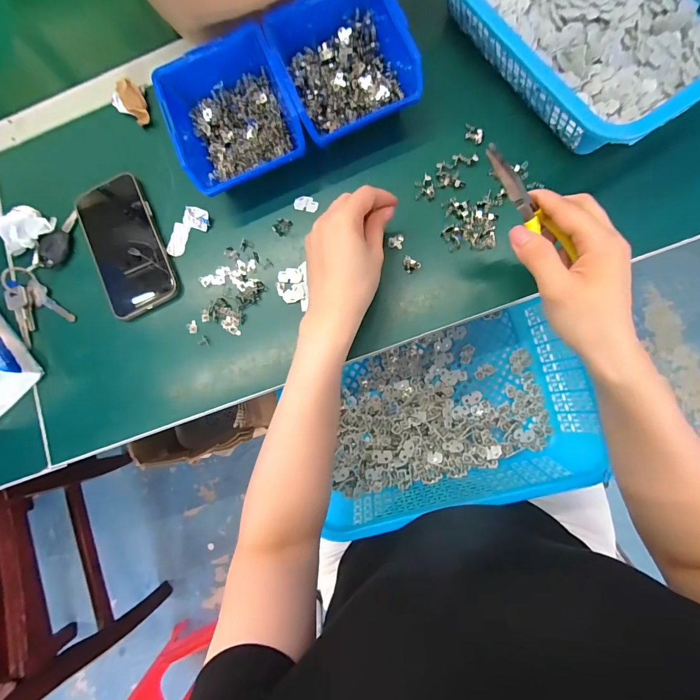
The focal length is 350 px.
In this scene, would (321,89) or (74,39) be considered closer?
(321,89)

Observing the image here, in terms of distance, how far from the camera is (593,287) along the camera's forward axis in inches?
9.28

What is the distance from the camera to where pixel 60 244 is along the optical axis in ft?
1.345

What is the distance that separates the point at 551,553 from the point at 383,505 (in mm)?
195

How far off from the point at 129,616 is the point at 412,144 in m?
1.242

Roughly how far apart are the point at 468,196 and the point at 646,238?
0.669ft

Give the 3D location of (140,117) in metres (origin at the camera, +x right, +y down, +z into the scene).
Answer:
(-0.245, -0.272, 0.415)

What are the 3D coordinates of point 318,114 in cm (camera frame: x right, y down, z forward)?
(-3.4, -25.4, 38.3)

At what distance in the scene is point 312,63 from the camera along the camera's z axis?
381mm

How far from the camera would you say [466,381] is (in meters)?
0.477

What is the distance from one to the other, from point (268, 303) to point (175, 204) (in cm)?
16.6

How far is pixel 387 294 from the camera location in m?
0.364

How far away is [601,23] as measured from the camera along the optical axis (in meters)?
0.346

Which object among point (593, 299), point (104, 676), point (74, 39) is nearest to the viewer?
point (593, 299)

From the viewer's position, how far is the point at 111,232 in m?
0.400

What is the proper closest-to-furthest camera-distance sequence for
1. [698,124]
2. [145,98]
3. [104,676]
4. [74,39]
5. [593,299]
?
[593,299] → [698,124] → [145,98] → [74,39] → [104,676]

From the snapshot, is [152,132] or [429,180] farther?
[152,132]

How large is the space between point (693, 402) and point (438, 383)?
0.980 metres

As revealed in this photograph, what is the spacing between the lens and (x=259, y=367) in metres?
0.374

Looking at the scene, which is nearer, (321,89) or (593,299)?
(593,299)

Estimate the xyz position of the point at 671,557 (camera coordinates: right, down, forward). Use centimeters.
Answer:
(27.4, 17.7, 30.2)

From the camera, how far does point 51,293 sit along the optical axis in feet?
1.346

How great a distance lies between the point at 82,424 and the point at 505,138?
1.781ft
